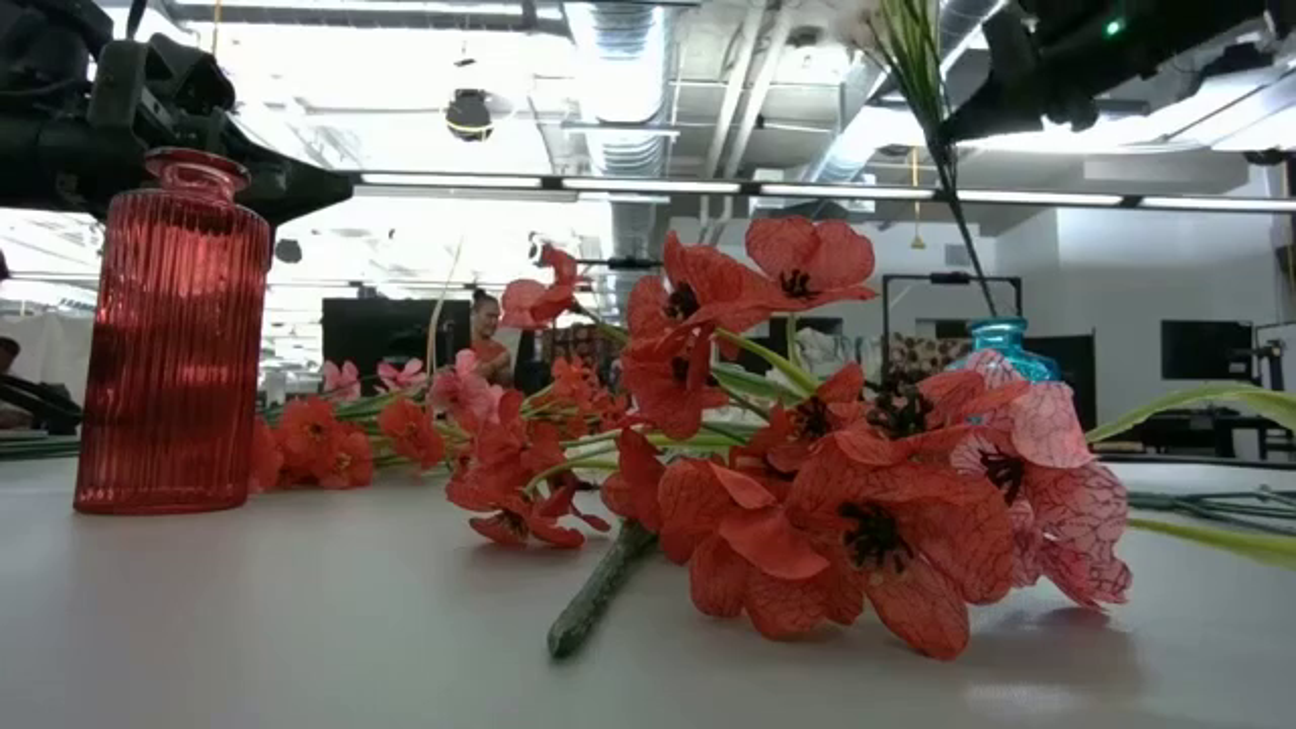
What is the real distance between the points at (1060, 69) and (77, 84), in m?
0.638
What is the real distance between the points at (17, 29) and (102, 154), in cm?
8.6
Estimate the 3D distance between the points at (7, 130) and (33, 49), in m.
0.051
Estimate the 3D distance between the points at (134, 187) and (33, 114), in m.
0.070
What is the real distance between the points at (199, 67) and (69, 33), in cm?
7.3
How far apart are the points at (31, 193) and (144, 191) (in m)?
0.065
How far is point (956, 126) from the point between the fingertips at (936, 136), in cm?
2.3
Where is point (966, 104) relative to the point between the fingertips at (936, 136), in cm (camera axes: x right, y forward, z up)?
0.9, -3.4, 1.4
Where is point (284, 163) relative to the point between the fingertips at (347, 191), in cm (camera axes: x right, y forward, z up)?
-3.1, -1.7, 1.3
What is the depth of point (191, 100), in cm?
41.2
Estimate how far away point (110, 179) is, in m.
0.379
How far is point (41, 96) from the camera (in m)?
0.389
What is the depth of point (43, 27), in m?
0.383
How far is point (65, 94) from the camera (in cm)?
40.4
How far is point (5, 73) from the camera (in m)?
0.376
